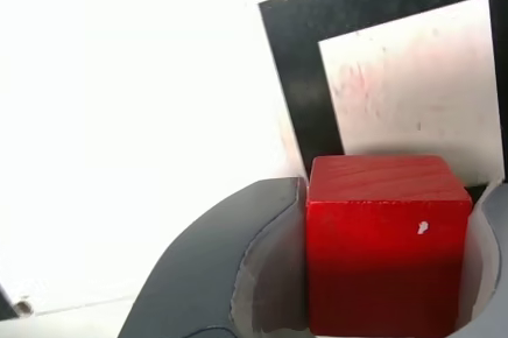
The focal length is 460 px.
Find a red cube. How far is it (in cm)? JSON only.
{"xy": [387, 217], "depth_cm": 10.8}
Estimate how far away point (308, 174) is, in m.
0.192
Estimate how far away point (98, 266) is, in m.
0.221
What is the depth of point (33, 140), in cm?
19.5
